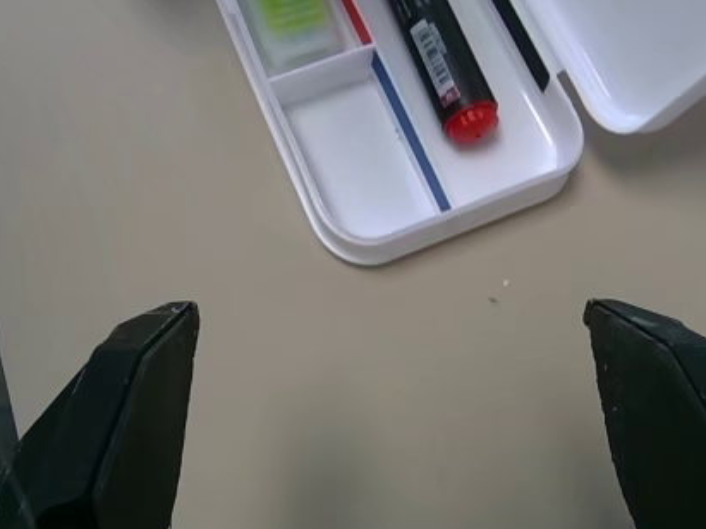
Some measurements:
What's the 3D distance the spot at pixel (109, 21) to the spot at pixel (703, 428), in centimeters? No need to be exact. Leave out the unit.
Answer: 22
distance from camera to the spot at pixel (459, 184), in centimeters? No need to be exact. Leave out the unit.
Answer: 21
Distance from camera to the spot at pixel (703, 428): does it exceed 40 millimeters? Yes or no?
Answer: Yes
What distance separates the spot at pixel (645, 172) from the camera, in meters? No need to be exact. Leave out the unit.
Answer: 0.22
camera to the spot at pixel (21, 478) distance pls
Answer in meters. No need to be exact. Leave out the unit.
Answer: 0.08
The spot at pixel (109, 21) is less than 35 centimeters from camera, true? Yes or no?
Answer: Yes
